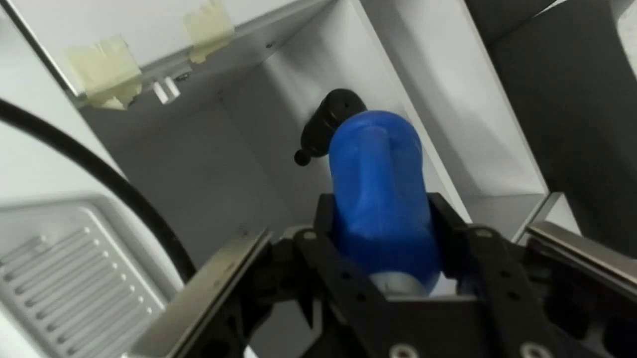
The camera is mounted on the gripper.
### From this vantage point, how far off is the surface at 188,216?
42.8 cm

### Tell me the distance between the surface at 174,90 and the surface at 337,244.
11.8 cm

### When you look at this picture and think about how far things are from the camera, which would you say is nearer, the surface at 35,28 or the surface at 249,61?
the surface at 35,28

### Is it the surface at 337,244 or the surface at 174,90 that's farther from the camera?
the surface at 174,90

